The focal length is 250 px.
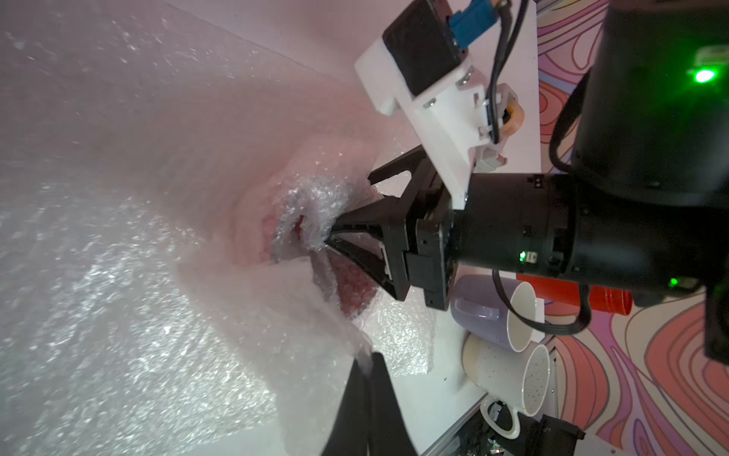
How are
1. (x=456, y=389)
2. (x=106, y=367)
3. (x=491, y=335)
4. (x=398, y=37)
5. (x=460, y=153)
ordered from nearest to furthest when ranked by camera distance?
1. (x=398, y=37)
2. (x=460, y=153)
3. (x=106, y=367)
4. (x=491, y=335)
5. (x=456, y=389)

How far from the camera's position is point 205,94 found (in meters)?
0.19

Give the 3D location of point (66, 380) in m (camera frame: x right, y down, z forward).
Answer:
(-0.179, 0.088, 0.153)

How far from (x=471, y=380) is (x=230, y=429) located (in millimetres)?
360

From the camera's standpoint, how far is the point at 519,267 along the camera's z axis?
0.14 metres

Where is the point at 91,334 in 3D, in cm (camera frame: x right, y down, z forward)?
(-17.0, 6.5, 15.9)

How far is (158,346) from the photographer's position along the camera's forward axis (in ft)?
0.59

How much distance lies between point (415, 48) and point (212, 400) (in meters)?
0.26

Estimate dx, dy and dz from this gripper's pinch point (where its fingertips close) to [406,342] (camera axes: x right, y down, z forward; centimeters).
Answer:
(5.4, 9.0, 23.0)

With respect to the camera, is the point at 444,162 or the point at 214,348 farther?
the point at 214,348

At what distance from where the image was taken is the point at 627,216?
0.12 metres

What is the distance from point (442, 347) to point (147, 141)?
0.40m

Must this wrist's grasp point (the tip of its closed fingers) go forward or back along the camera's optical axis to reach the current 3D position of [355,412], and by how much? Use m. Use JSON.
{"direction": "back", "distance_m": 0.029}

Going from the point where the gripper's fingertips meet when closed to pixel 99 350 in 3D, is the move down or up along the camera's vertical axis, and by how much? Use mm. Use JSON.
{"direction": "down", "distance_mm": 25}

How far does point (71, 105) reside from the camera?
15.2cm

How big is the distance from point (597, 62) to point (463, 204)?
74mm

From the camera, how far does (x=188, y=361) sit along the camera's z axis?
189 mm

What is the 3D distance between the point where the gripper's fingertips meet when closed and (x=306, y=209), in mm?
95

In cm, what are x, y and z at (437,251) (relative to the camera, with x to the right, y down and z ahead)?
(3.7, 1.3, 13.0)

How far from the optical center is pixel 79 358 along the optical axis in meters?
0.16

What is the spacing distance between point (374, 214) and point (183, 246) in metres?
0.14

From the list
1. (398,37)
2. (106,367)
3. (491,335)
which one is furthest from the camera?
(491,335)

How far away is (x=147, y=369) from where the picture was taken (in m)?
0.17

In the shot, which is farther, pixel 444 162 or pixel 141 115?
pixel 141 115

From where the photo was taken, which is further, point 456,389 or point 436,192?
point 456,389

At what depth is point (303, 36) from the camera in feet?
0.78

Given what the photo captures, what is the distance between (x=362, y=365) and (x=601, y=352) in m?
0.75
